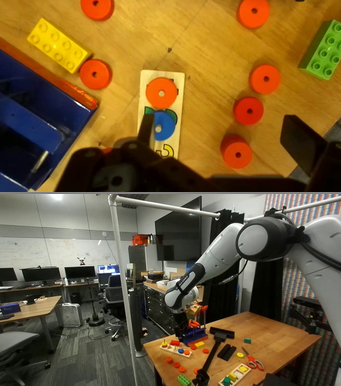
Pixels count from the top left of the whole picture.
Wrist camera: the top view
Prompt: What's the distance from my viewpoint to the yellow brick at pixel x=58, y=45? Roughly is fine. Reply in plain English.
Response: Depth: 11 inches.

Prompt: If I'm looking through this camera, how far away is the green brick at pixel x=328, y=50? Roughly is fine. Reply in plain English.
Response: 11 inches.

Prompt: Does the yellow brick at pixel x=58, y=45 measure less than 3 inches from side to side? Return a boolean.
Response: true

